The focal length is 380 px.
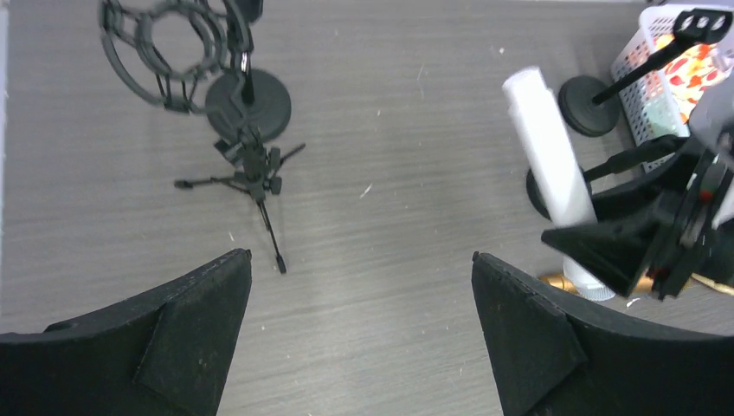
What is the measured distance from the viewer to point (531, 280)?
0.346ft

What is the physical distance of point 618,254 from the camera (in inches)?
11.19

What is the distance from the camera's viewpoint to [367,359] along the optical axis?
1.539ft

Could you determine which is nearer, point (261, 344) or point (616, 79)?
point (261, 344)

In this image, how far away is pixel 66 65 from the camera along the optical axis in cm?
47.4

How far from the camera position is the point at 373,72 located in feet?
1.872

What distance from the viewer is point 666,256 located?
249 mm

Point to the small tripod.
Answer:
[255,167]

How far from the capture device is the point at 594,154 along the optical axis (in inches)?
24.64

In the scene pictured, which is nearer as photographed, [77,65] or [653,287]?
[653,287]

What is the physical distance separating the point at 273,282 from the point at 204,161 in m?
0.181

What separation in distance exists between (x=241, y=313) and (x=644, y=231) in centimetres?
26.4

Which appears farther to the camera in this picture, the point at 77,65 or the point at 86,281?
the point at 77,65

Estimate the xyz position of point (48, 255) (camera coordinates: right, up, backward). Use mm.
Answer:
(-363, -51, -421)

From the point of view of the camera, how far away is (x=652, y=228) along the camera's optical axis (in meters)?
0.246

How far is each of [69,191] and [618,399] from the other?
21.69 inches

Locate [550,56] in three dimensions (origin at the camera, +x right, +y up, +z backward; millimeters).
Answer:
(326, 271, -656)

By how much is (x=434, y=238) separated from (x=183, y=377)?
0.456 m
